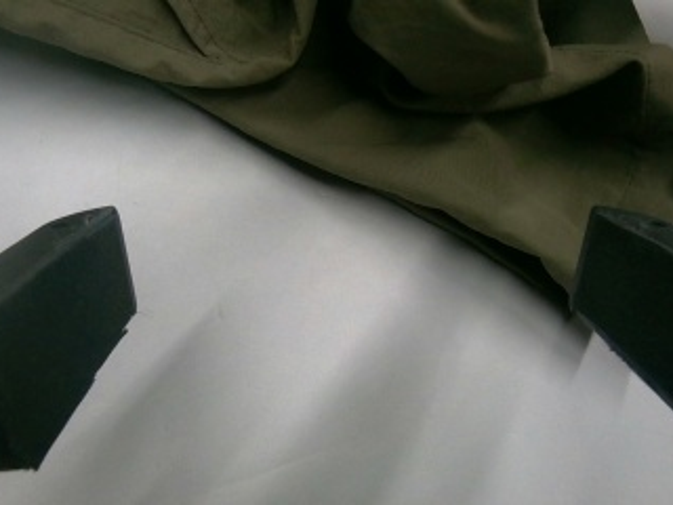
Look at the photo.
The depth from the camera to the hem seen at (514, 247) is 15.6 cm.
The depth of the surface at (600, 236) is 7.5 cm.
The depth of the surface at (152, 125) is 14.3 cm.
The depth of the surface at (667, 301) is 6.5 cm.
